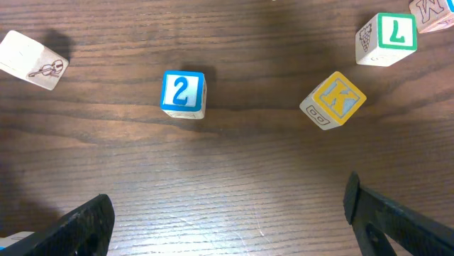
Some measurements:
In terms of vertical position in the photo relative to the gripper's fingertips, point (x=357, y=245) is further down.
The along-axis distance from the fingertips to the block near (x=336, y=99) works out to 89 millimetres.
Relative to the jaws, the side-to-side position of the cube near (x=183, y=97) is 30 millimetres left.
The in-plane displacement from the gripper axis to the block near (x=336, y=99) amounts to 81 millimetres right and 20 millimetres up.
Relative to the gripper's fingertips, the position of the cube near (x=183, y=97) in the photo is higher.
